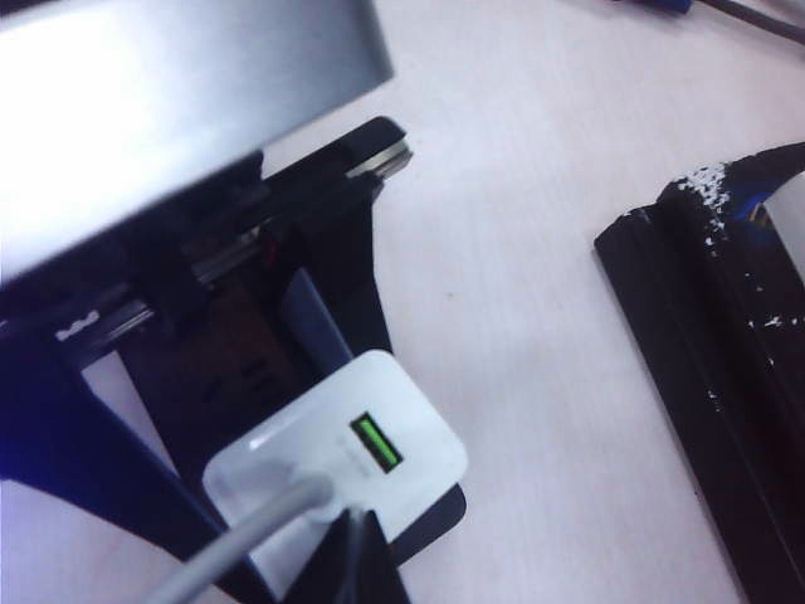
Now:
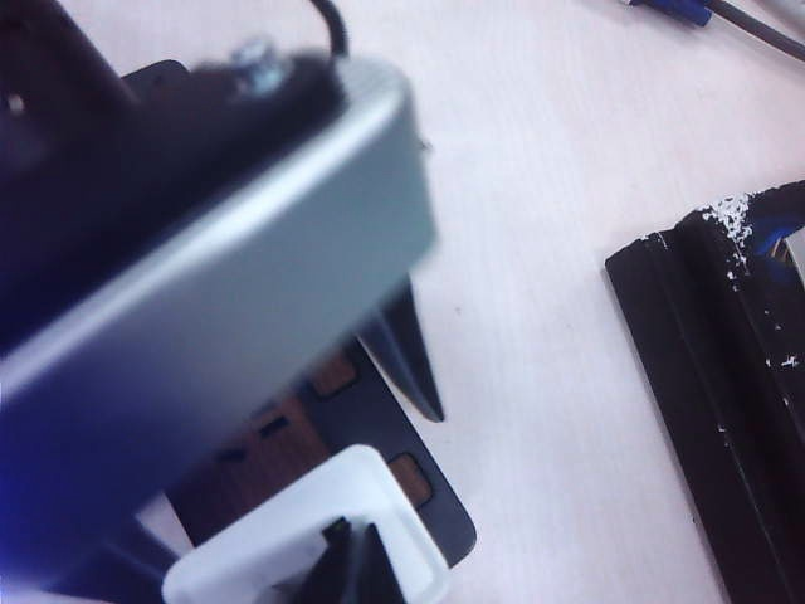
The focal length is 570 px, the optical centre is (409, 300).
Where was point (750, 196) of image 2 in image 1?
[726, 165]
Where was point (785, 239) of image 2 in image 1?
[764, 203]
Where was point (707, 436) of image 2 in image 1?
[702, 406]
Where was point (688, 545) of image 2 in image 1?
[693, 522]
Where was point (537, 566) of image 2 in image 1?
[535, 544]
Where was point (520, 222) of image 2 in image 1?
[508, 209]
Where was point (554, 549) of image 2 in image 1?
[551, 526]
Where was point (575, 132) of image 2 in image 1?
[561, 122]
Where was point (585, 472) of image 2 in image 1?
[581, 449]
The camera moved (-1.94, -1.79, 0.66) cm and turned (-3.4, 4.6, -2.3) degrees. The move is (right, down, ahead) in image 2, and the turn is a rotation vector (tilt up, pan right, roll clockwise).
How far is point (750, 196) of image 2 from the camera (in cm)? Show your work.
Match in image 1: (726, 165)
Lens distortion: small
With the camera's turn undone = (726, 165) rotated by (3.4, -4.6, 2.3) degrees = (678, 147)
Shift in x = 678 - 750 = -72 px
Pixels from centre = 678 - 409 = 269 px
Depth = (focal length · move right - pixels from centre · move ahead) / shift = (570 · (-1.94) - 269 · 0.66) / (-72) = (-1105.8 - 177.54) / (-72) = -1283.34 / (-72) = 17.8 cm
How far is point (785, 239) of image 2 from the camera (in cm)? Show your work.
Match in image 1: (764, 203)
Lens distortion: small
With the camera's turn undone = (764, 203) rotated by (3.4, -4.6, 2.3) degrees = (711, 186)
Shift in x = 711 - 785 = -74 px
Pixels from centre = 711 - 409 = 302 px
Depth = (focal length · move right - pixels from centre · move ahead) / shift = (570 · (-1.94) - 302 · 0.66) / (-74) = (-1105.8 - 199.32) / (-74) = -1305.12 / (-74) = 17.6 cm
